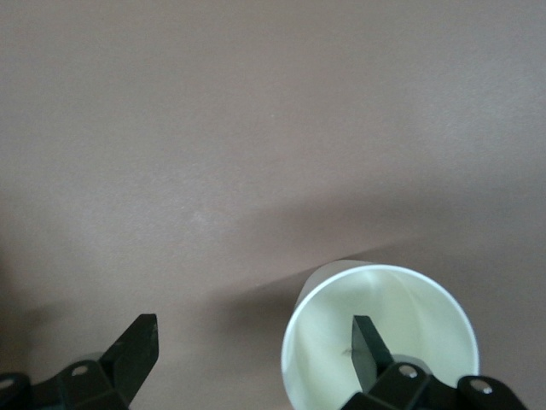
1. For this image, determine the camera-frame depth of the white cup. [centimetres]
It's 17.5 cm away.
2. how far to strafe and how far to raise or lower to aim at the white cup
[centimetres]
Translate 8.8 cm right and 0.0 cm up.
